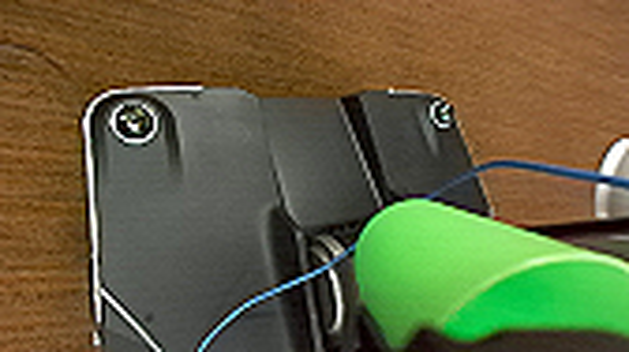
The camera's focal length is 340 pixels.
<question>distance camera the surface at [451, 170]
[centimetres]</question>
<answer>64</answer>
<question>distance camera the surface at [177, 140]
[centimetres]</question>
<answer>44</answer>
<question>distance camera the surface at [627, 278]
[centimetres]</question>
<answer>13</answer>
